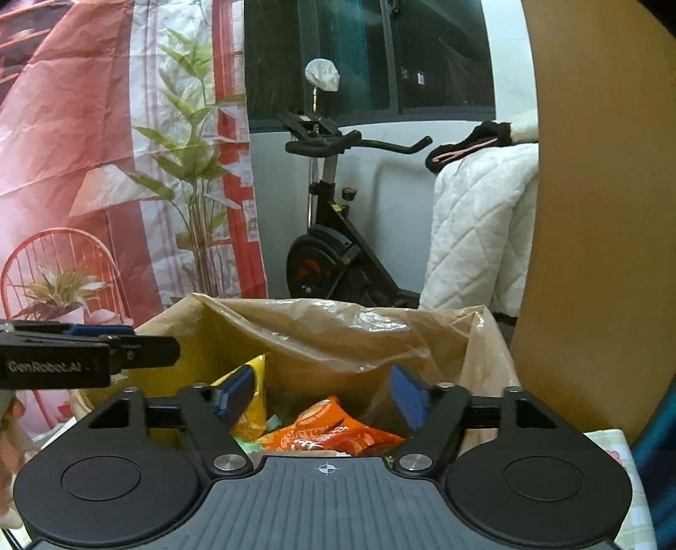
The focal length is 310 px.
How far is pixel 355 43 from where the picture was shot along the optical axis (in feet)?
4.122

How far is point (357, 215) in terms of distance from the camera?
57.58 inches

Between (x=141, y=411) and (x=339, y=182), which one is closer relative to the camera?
(x=141, y=411)

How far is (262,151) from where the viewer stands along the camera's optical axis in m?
1.373

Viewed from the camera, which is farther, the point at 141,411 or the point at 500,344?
the point at 500,344

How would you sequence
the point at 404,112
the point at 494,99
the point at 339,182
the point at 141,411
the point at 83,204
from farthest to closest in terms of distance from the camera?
the point at 339,182, the point at 404,112, the point at 494,99, the point at 83,204, the point at 141,411

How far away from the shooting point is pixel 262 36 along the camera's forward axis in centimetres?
122.6

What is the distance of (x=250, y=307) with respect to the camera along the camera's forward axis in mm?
319

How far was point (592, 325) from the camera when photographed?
35.2 cm

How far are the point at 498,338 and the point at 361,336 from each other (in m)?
0.124

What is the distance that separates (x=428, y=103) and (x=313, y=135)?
540 millimetres

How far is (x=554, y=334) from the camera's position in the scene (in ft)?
1.338

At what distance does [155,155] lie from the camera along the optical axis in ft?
2.492

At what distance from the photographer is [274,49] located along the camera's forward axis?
4.283ft

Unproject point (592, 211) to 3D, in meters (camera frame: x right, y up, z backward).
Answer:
(0.358, 0.111, -0.309)

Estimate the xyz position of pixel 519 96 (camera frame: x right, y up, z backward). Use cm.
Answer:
(60.6, 63.1, -73.0)

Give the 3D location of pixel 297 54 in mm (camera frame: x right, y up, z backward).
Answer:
(-187, 1328, -1379)

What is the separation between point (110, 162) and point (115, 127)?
103 mm

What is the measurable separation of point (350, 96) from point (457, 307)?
1.303 meters

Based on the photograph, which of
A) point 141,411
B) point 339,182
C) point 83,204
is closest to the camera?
point 141,411

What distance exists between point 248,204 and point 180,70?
1.734 feet

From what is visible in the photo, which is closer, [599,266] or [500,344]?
[500,344]

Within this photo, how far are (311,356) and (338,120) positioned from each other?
4.858 feet
